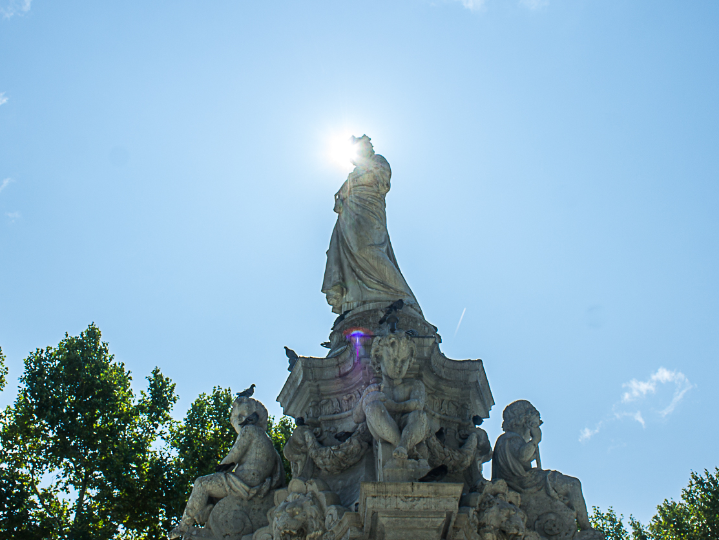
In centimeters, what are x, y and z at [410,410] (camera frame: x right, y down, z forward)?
(45, 123, 631)

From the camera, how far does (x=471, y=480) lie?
660cm

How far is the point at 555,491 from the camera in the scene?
658 cm

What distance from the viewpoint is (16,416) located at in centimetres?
1610

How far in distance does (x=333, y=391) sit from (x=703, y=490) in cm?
1632

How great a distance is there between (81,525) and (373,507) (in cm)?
1069

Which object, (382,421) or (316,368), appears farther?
(316,368)

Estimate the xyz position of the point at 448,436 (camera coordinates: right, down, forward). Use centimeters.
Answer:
(86, 161, 698)

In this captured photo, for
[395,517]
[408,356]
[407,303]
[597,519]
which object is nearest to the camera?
[395,517]

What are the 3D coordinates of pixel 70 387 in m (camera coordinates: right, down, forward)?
(-6.79, 2.75, 16.83)

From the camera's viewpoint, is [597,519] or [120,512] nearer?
[120,512]

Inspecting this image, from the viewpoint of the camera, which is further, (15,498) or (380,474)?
(15,498)

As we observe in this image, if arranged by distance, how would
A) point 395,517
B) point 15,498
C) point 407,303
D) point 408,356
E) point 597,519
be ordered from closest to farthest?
point 395,517, point 408,356, point 407,303, point 15,498, point 597,519

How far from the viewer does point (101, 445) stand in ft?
51.5

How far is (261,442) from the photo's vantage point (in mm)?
6676

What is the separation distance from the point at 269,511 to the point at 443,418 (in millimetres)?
1991

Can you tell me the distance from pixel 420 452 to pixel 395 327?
1.41 meters

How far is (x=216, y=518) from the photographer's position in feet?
20.6

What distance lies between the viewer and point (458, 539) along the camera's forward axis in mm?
5679

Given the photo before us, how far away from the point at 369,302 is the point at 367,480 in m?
2.50

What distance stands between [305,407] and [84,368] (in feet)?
37.0

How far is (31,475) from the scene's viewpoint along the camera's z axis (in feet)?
50.9

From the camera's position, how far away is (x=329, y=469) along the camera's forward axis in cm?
664
